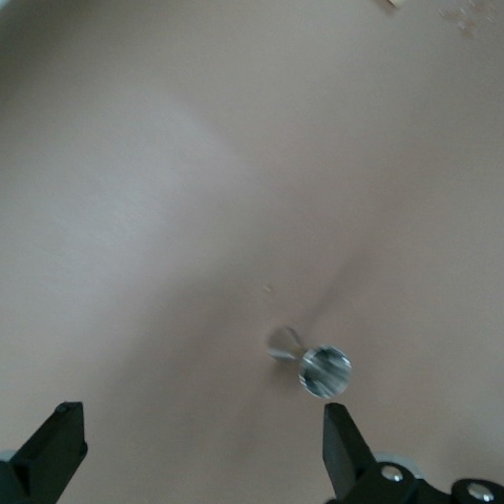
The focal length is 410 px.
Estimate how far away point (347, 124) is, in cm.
49.5
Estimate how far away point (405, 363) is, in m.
0.52
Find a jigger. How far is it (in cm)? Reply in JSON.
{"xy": [331, 362], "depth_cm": 42.2}
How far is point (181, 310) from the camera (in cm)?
45.3
